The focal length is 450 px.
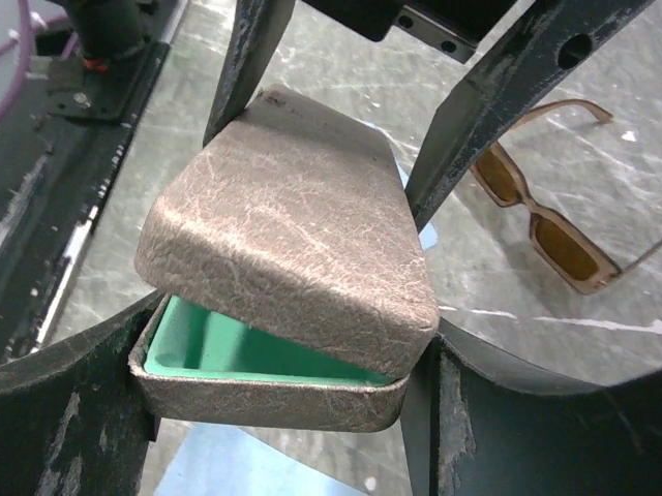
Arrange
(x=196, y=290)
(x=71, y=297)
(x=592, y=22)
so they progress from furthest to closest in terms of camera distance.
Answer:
(x=71, y=297), (x=592, y=22), (x=196, y=290)

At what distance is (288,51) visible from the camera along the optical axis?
0.448 m

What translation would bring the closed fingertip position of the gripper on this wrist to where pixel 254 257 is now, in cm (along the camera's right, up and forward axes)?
(0.1, 1.6, -6.4)

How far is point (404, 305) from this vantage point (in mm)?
93

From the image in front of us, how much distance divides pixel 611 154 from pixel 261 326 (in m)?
0.410

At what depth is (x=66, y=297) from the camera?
31.2 cm

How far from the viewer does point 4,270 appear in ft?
1.039

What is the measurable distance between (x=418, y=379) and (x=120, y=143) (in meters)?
0.361

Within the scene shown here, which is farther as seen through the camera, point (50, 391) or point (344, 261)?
point (344, 261)

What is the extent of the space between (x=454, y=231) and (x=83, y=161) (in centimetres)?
31.4

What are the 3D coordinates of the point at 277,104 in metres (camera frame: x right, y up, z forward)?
(-0.021, 0.056, 0.176)

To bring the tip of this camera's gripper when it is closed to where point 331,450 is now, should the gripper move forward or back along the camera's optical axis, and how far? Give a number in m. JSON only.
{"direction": "forward", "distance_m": 0.125}

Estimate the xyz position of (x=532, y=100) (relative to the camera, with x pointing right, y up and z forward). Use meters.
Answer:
(0.059, 0.044, 0.136)

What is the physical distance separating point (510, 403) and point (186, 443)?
0.255 m

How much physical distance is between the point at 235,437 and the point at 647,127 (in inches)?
16.96

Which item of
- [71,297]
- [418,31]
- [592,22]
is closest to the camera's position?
[592,22]

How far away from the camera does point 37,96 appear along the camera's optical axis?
1.309 ft

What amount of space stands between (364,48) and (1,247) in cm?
37.2

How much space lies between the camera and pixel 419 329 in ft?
0.300

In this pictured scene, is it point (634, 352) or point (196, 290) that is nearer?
point (196, 290)

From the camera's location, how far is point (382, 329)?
0.090m

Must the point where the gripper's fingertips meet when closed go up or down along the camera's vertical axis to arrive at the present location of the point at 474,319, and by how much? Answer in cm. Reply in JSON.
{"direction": "down", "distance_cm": 3.2}

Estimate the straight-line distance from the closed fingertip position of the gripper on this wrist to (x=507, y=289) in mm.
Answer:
232

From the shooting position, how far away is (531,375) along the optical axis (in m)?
0.079

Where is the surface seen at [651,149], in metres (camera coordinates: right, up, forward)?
(0.275, 0.085, 0.401)

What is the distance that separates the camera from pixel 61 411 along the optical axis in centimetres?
7.3

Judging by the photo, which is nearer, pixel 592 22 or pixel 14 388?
pixel 14 388
